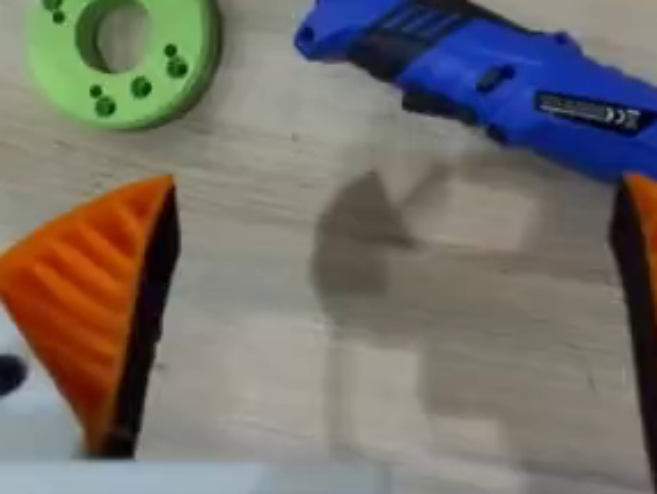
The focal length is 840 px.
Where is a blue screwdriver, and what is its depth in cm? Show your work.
Location: (506, 76)
Endpoints: (535, 152), (575, 42)
Size in the image = sqrt((575 - 535)^2 + (152 - 42)^2) = 117 px
Physical size: about 4.5 cm
Depth = focal length * physical size / size in the image = 840 * 4.5 / 117 = 32.3 cm
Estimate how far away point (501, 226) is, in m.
0.388
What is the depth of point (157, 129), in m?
0.407
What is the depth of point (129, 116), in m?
0.387
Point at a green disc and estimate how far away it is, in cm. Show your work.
Location: (138, 97)
Endpoints: (28, 39), (219, 39)
Size in the image = 219 - 28 = 191 px
Physical size: about 9.0 cm
Depth = focal length * physical size / size in the image = 840 * 9.0 / 191 = 39.6 cm
